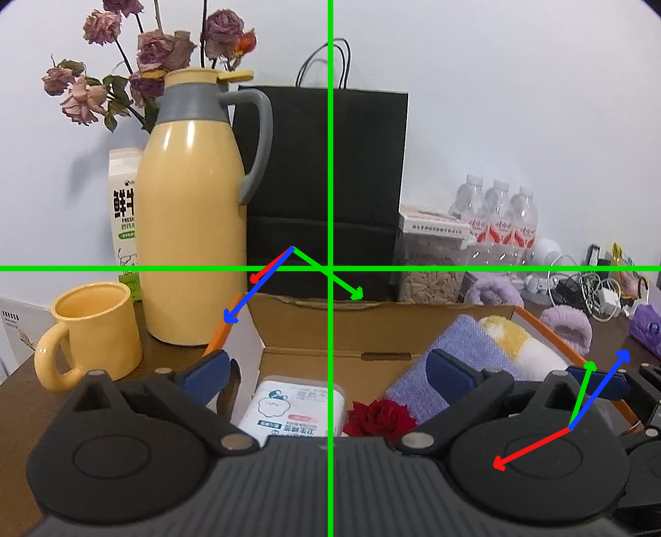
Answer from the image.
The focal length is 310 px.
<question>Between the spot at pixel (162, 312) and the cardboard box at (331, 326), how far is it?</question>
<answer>About 18.7 cm, straight-line.</answer>
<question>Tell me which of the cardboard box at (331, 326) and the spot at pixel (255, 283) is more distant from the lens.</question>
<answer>Looks like the spot at pixel (255, 283).</answer>
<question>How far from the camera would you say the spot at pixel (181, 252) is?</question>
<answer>Estimated at 28.8 cm.</answer>
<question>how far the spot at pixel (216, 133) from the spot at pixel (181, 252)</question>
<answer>The distance is about 12.9 cm.</answer>
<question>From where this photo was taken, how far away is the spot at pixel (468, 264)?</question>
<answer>Maybe 51.8 cm.</answer>
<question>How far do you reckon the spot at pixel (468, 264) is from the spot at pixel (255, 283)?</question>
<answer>Just about 37.1 cm.</answer>
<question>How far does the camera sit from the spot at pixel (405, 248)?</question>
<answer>I'd estimate 43.6 cm.</answer>
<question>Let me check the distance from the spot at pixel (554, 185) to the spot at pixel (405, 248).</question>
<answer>They're about 41.6 cm apart.</answer>
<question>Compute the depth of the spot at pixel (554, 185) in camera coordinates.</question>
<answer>I'd say 51.4 cm.</answer>
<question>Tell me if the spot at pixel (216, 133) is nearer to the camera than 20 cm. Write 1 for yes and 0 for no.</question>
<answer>0</answer>
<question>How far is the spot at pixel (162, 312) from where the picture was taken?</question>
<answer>30.3 cm.</answer>
